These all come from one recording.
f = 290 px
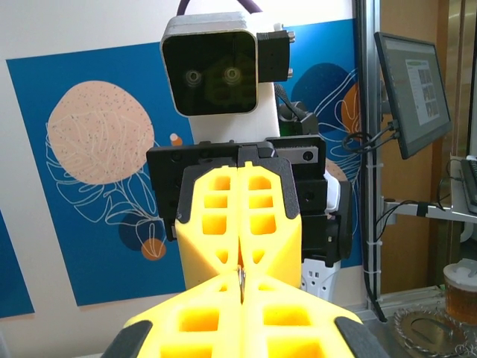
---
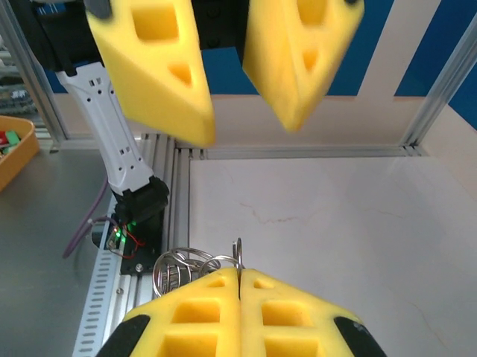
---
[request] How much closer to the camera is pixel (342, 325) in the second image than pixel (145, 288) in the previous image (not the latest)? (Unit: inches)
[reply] 27.9 inches.
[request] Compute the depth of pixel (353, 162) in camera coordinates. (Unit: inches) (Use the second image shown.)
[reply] ~31.2 inches.
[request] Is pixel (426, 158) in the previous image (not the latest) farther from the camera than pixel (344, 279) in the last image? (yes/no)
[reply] Yes.
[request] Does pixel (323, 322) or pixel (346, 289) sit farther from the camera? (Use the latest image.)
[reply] Pixel (346, 289).
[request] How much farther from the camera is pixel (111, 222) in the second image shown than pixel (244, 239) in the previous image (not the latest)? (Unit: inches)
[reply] 19.3 inches.
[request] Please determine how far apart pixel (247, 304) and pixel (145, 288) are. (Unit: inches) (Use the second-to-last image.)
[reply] ~30.9 inches.
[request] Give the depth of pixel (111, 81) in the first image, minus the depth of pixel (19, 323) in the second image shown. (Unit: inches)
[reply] 7.2 inches.
